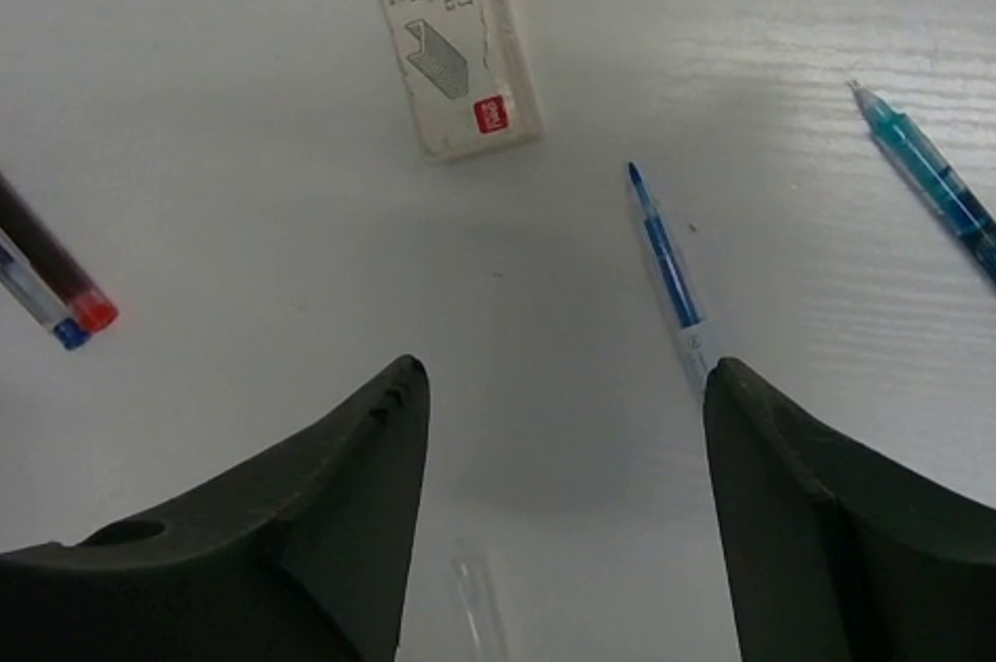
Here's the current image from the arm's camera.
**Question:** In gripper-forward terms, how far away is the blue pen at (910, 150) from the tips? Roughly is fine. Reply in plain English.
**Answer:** 0.07 m along the approach axis.

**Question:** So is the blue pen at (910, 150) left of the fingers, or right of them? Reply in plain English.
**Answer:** Going by the photo, right.

